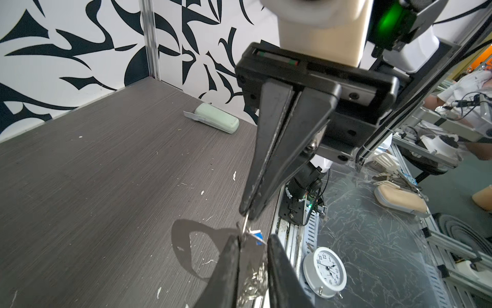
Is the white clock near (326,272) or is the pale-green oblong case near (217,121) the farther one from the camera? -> the pale-green oblong case
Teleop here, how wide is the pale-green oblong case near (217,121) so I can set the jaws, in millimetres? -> 77 mm
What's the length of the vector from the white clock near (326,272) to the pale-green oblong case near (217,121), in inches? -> 21.1 in
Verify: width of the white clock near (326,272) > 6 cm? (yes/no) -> yes
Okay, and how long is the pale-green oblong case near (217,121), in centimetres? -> 17.8 cm
